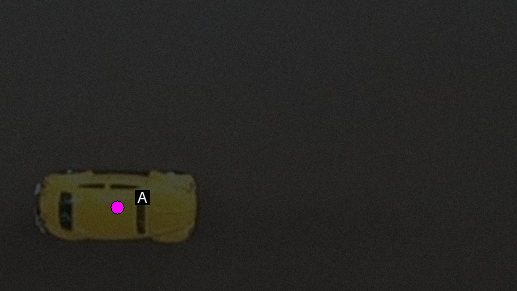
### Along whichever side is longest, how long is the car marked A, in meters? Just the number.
0.107

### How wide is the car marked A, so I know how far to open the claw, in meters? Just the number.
0.046

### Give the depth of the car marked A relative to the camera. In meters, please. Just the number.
0.569

